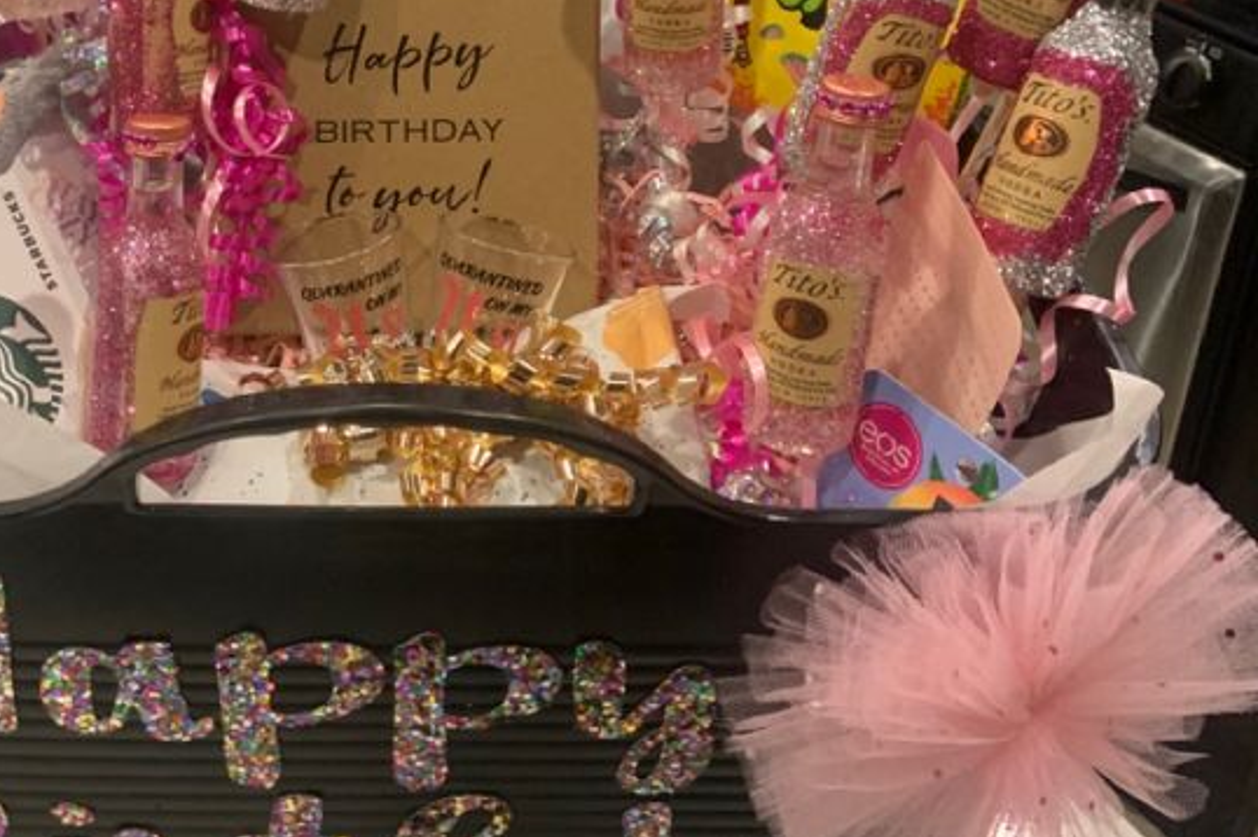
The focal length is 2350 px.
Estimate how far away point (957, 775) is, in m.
0.527
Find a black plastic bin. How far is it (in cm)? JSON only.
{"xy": [314, 810], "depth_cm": 57.1}
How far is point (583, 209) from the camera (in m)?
0.770
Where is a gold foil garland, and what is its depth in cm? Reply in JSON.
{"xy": [487, 450], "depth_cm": 63.2}
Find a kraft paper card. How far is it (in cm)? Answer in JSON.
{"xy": [454, 87], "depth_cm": 75.6}
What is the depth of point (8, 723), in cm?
55.9
